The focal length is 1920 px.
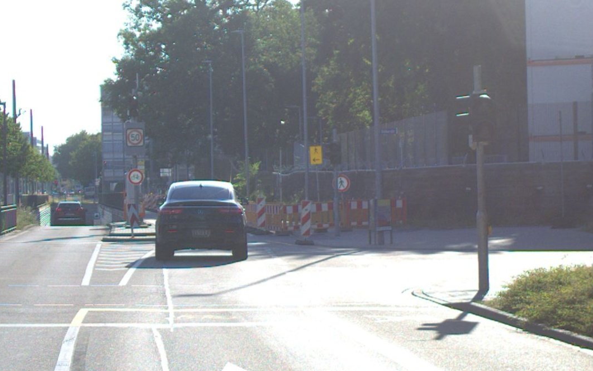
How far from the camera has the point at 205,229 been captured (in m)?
40.5

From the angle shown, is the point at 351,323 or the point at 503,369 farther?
the point at 351,323

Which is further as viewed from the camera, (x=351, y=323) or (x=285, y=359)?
(x=351, y=323)

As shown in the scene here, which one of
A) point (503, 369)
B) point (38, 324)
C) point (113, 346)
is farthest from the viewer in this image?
point (38, 324)

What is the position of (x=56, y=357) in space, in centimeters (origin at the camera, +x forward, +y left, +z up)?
(1775, 224, -159)

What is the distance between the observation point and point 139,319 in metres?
23.3

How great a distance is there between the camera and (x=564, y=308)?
21172mm

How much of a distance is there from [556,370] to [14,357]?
4980 mm

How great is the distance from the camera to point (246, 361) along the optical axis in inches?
687

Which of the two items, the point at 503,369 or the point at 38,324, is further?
the point at 38,324

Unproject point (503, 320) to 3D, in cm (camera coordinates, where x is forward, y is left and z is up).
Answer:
(2331, -250, -162)

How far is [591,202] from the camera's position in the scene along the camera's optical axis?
64.3 metres

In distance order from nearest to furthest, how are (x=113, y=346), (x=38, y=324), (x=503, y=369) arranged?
(x=503, y=369) < (x=113, y=346) < (x=38, y=324)

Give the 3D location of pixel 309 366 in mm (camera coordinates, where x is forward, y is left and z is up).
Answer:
(17107, -120, -1601)

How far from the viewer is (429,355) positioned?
1800 centimetres

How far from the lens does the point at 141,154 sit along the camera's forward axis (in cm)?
7138

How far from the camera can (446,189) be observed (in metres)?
66.4

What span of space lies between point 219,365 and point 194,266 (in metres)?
20.4

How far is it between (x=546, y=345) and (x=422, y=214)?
47098 mm

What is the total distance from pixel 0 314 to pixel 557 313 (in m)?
7.15

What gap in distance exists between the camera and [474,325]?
22.4 meters

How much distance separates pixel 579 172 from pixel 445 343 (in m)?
45.7

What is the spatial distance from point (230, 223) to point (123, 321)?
1770cm
